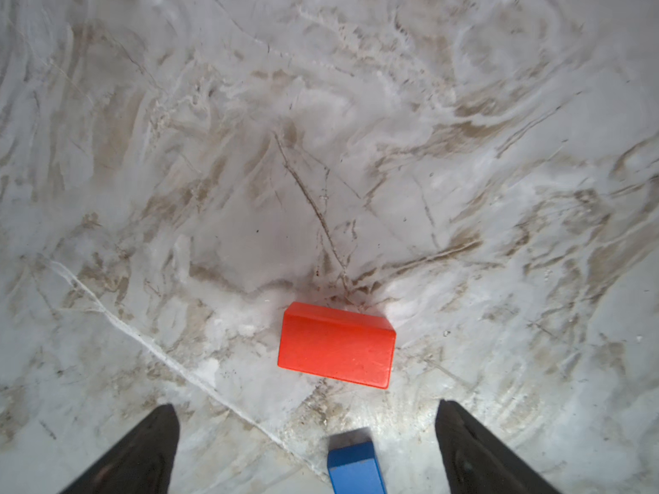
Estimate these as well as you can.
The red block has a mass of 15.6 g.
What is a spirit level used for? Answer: A spirit level is used to check whether a surface is perfectly horizontal or vertical.
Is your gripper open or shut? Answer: Open
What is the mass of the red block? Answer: 15.6 g
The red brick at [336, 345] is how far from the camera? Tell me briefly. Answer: Approximately 153 mm.
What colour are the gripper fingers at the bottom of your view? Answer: Black
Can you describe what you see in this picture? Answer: A red block and a smaller blue block sit on a marble-patterned surface, with two dark gripper fingers at the bottom edge of the view.
